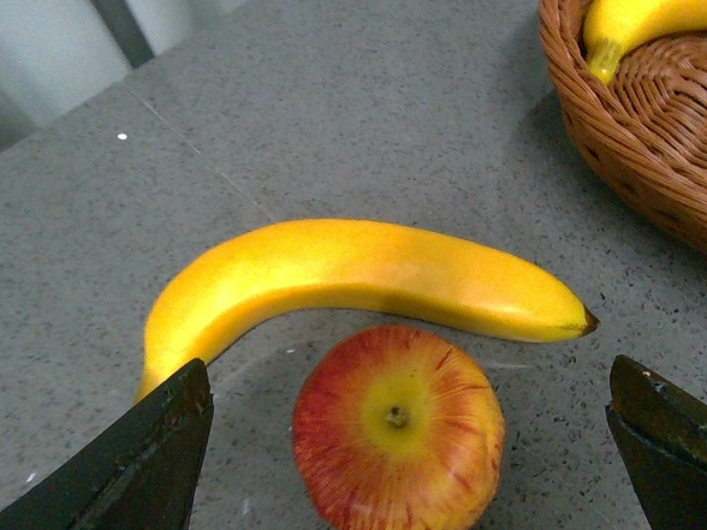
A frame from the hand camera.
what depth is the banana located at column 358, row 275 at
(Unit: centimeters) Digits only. 20.1
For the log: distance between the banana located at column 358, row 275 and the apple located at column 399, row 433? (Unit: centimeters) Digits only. 7.7
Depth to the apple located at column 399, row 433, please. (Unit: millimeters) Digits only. 139
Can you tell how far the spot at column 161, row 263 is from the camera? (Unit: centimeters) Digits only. 25.5
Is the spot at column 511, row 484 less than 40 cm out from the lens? Yes
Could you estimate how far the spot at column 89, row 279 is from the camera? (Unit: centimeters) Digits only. 25.5
